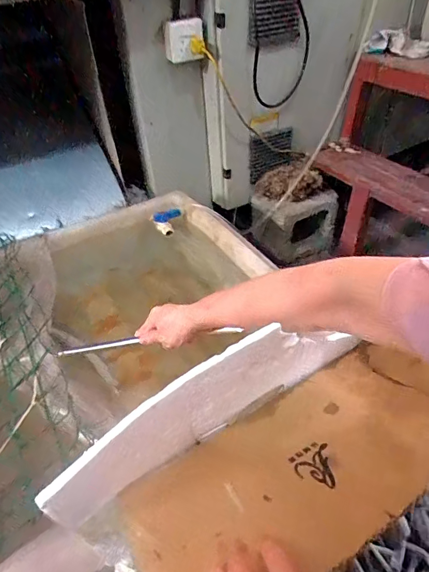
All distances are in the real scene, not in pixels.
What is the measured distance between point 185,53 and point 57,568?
3.542 feet

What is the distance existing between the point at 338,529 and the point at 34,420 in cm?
53.3

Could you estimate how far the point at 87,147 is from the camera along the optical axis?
1179mm

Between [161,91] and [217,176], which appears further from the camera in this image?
[217,176]

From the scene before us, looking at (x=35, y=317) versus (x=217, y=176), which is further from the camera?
(x=217, y=176)

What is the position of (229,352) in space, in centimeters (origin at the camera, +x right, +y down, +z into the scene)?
(1.4, 6.2, 37.5)

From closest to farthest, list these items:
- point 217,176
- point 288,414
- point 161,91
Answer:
point 288,414, point 161,91, point 217,176

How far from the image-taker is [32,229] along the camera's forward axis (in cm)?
104.4

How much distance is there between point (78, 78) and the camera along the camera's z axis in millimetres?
1075

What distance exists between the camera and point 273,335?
0.396m

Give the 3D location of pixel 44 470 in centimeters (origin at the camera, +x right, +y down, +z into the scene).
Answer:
(-25.6, 27.7, 60.3)

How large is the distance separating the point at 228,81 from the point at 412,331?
965 mm

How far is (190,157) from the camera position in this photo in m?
1.225

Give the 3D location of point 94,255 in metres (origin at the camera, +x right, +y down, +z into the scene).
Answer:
(-0.323, -0.081, 1.077)

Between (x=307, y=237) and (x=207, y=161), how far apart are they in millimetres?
403

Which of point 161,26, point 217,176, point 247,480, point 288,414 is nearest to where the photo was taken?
point 247,480

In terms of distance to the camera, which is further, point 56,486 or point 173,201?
point 173,201

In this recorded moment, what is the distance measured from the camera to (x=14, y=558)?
485mm

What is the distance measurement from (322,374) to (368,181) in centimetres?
79.7

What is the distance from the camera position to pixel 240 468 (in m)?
0.387

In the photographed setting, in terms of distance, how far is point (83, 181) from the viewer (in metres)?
1.118

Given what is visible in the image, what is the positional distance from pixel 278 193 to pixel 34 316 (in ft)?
2.705

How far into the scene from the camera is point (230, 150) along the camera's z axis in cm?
120.3
